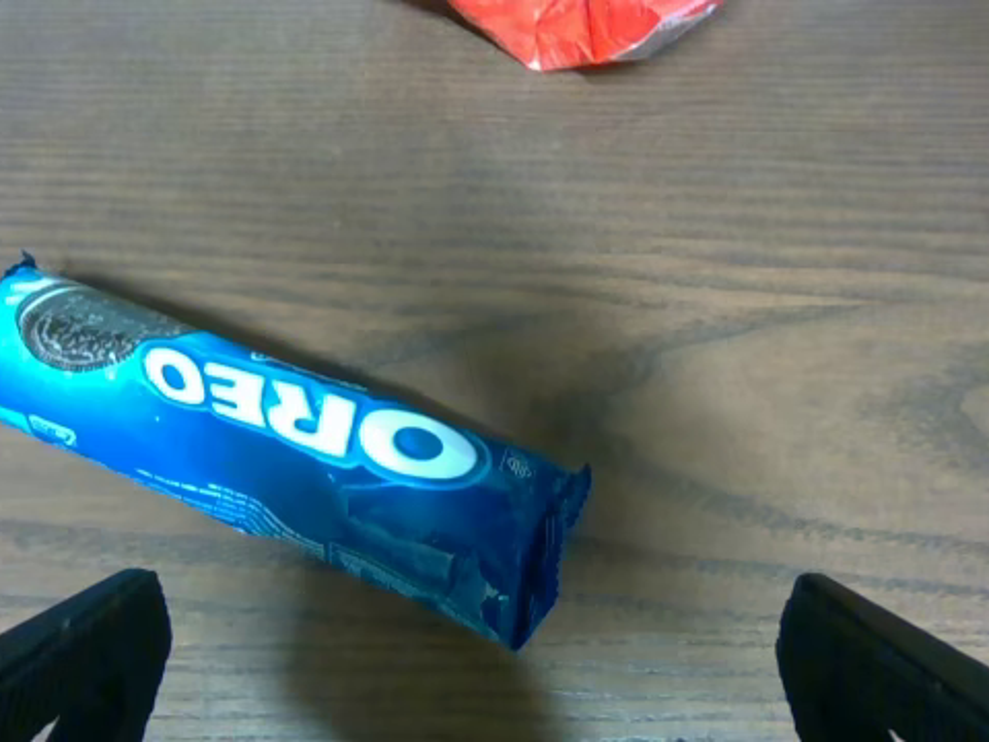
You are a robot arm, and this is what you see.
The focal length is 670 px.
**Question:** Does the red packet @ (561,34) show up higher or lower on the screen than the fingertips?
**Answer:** higher

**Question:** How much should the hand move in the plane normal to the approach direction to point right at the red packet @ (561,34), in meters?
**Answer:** 0.03 meters to the right; 0.08 meters up

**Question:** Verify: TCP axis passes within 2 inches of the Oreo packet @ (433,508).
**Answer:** yes

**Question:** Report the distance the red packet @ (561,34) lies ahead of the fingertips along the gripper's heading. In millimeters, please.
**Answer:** 196 millimeters

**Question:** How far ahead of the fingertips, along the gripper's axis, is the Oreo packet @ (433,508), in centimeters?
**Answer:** 6 centimeters

